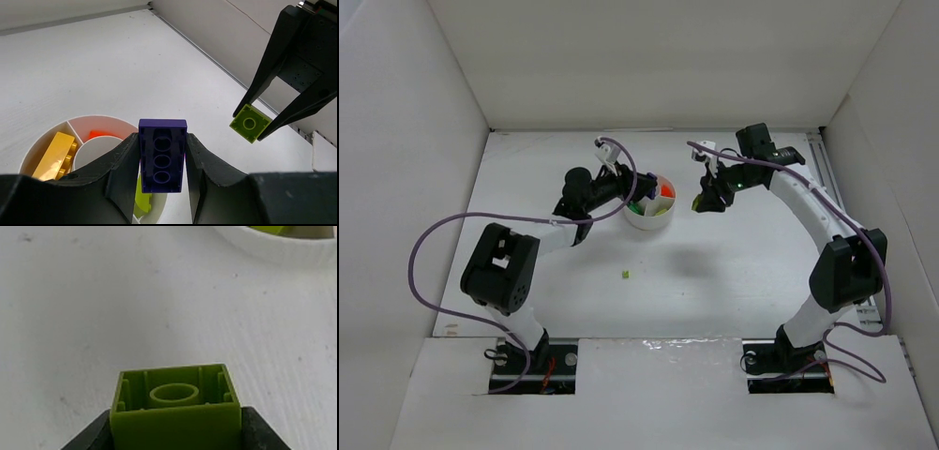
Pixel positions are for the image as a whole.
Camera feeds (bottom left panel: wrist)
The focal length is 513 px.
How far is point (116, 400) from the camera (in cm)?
13.6
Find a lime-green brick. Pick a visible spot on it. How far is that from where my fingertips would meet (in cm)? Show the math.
Where the fingertips would meet: pixel (182, 420), depth ≈ 14.9 cm
Lime-green brick: pixel (174, 422), depth ≈ 12.4 cm
Ahead = object depth − fingertip depth = 12.4 − 14.9 = -2.5 cm
Right of the fingertips ≈ -0.1 cm
Down from the fingertips ≈ -0.3 cm
Distance = √(ahead² + right² + down²) = √((-2.5)² + (-0.1)² + (-0.3)²) = 2.5 cm
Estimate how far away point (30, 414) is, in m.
0.339
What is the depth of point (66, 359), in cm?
33.5
